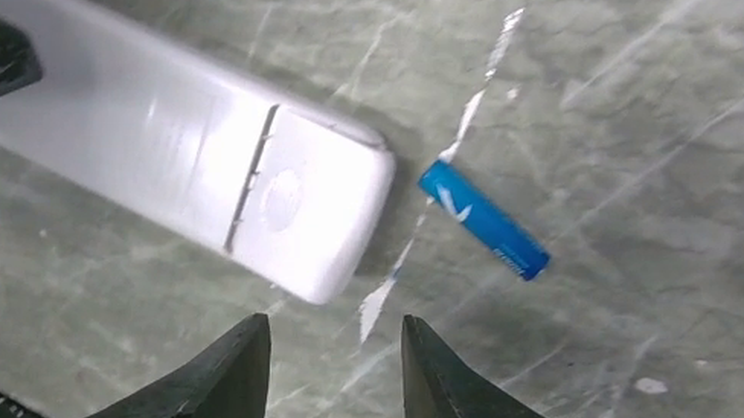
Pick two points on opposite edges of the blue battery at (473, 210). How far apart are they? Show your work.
True size ≈ 4.2 cm
Opposite edges: (429, 170), (540, 269)
Size in the image = √((540 - 429)² + (269 - 170)²) = 149 px
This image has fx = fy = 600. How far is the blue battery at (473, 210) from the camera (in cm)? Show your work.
Depth = focal length × true size / size in the image = 600 × 4.2 / 149 = 16.9 cm
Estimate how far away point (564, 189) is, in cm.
16.9
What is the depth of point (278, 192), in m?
0.17
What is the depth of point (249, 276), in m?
0.20
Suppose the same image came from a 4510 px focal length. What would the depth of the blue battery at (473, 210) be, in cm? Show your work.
Depth = focal length × true size / size in the image = 4510 × 4.2 / 149 = 127.1 cm
